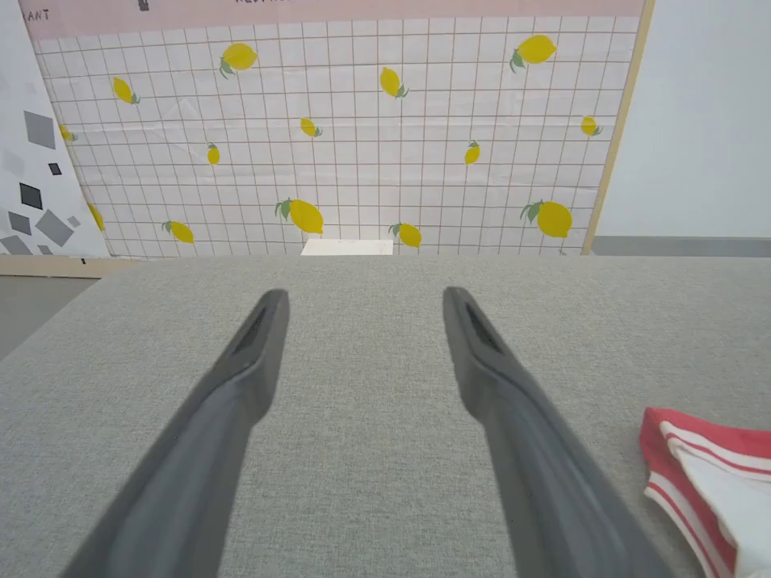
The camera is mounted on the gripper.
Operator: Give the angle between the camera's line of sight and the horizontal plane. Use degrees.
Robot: approximately 34 deg
